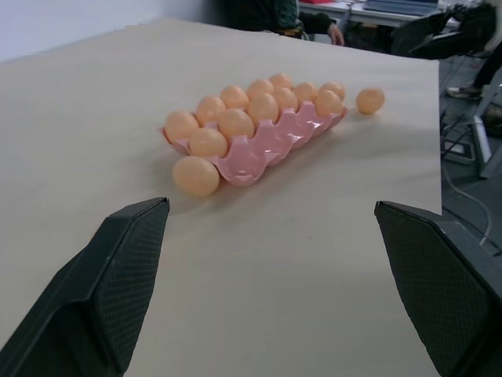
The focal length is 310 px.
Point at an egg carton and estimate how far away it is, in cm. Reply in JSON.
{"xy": [248, 157], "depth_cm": 29.7}
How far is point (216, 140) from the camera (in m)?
0.290
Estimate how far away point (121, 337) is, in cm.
6.7
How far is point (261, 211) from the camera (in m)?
0.291
